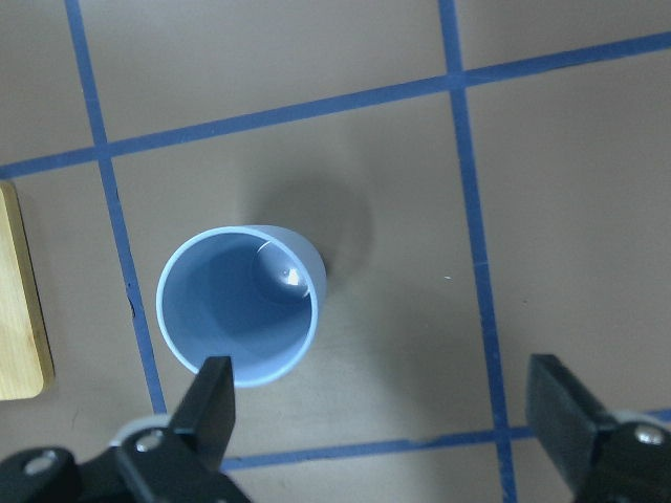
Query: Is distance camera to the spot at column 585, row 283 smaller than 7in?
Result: no
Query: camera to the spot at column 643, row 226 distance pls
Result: 12.1in
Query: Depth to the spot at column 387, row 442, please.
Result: 13.5in
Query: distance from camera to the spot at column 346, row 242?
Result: 12.9in
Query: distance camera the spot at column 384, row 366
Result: 13.2in
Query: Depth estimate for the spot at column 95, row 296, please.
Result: 13.8in
